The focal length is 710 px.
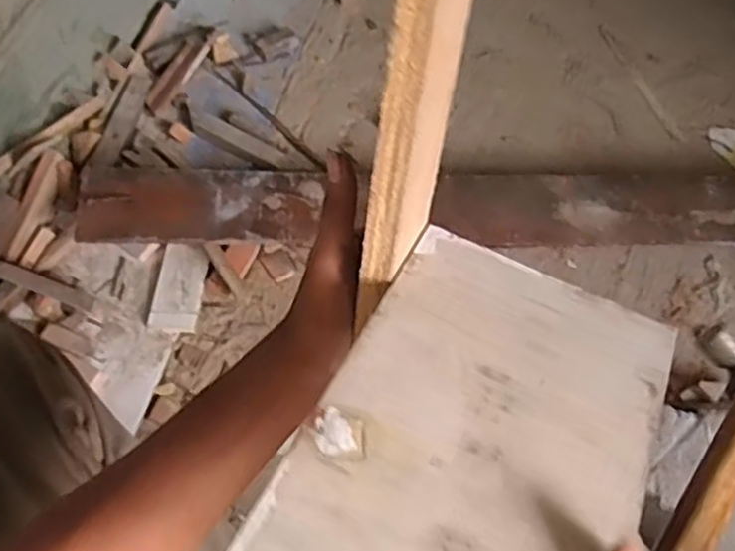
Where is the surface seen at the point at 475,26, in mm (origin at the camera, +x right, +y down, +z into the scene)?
(188, -424, 1221)

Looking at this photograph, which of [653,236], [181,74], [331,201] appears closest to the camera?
[331,201]

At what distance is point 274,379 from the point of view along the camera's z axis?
1.307 ft

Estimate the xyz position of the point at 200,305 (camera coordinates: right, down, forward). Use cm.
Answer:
(-21.0, 4.0, 91.9)

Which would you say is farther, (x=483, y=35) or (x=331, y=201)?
(x=483, y=35)

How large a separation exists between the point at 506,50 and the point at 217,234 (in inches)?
23.69

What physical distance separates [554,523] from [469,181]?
754 millimetres

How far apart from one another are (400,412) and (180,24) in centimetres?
102.6

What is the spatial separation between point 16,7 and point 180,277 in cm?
45.0

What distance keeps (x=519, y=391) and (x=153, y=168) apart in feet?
2.500

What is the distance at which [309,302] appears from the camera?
0.401 meters

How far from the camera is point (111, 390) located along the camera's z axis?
861mm

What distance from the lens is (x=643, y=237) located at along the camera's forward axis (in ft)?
3.174

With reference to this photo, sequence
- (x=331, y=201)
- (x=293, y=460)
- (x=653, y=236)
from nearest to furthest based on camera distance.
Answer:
(x=293, y=460), (x=331, y=201), (x=653, y=236)

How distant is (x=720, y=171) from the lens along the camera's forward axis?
1040 millimetres

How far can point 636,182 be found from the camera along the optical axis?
103.8cm

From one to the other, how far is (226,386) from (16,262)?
638 millimetres

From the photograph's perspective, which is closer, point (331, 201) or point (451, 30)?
point (451, 30)

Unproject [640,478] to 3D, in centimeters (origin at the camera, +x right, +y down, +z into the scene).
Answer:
(12.5, 9.3, 31.4)

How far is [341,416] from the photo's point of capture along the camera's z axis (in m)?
0.315

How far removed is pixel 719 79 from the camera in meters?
1.179

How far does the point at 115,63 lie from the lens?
1.100 metres

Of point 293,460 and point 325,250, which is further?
point 325,250
